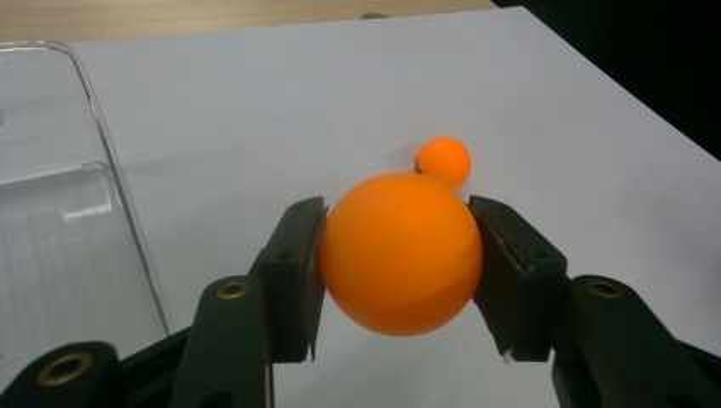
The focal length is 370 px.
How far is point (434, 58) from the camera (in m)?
0.384
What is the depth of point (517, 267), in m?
0.066
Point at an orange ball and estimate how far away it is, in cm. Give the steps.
Position in the image: (444, 157)
Edges: (422, 148), (470, 172)
Size in pixels = sqrt((470 - 422)**2 + (172 - 148)**2) = 54 px
Physical size ~ 3.7 cm
Distance = focal length * physical size / size in pixels = 370 * 3.7 / 54 = 25.4 cm
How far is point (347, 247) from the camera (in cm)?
7.1
